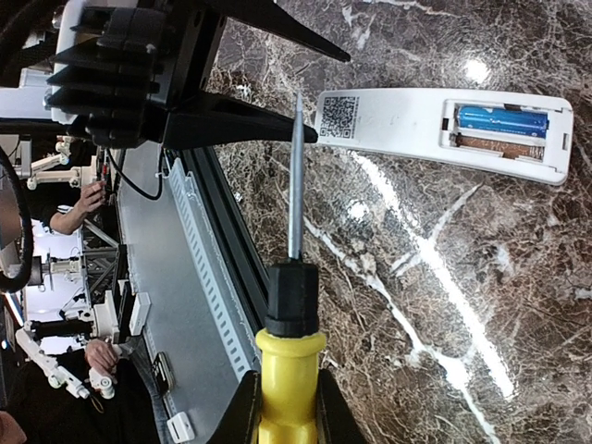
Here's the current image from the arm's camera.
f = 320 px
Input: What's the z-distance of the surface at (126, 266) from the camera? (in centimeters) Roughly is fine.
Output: 76 cm
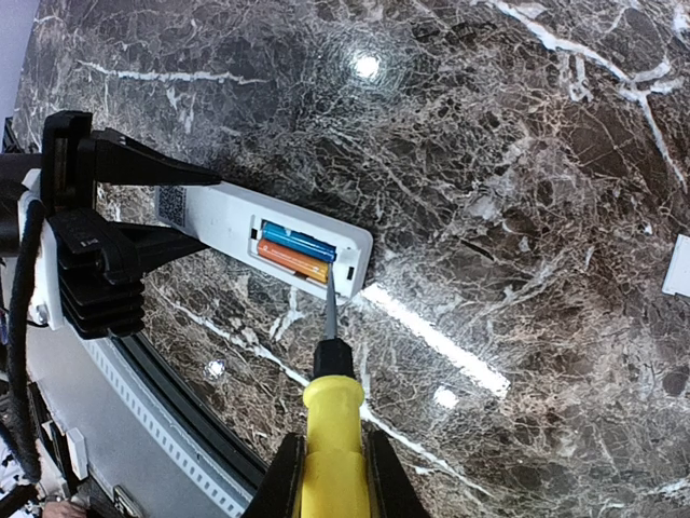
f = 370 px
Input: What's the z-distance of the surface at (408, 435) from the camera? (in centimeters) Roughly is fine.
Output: 20 cm
